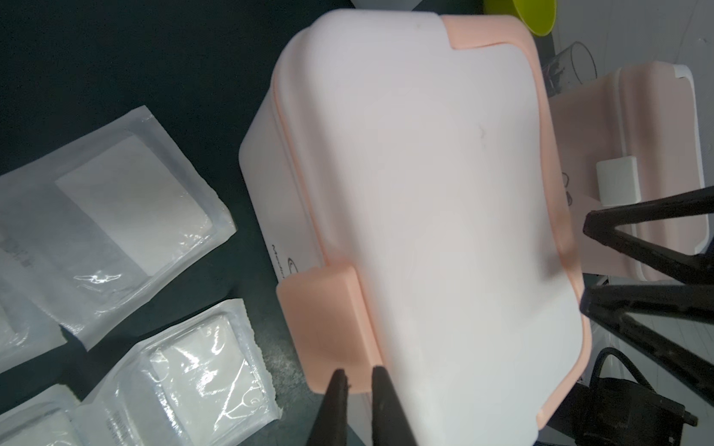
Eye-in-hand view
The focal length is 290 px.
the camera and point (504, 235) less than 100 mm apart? No
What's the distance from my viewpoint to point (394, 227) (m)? 0.10 m
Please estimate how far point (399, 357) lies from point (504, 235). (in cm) 8 cm
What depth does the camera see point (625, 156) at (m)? 0.28 m
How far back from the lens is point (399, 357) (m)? 0.10 m
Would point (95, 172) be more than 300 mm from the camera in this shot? No
